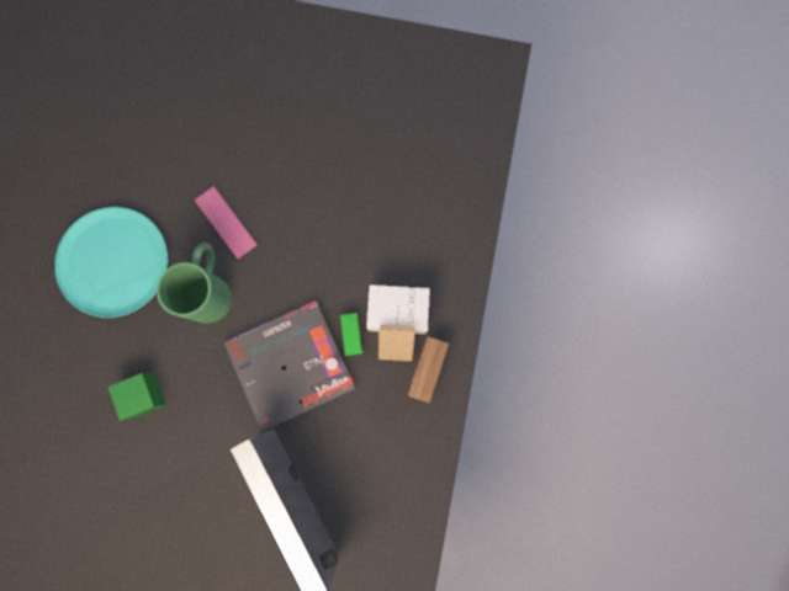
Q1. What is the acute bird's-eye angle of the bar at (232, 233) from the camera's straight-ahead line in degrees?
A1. 38

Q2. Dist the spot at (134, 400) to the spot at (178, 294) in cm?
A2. 15.3

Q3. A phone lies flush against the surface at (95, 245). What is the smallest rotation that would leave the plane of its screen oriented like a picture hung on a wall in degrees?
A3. 90

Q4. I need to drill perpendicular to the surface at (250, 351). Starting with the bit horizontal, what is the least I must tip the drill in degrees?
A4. 90

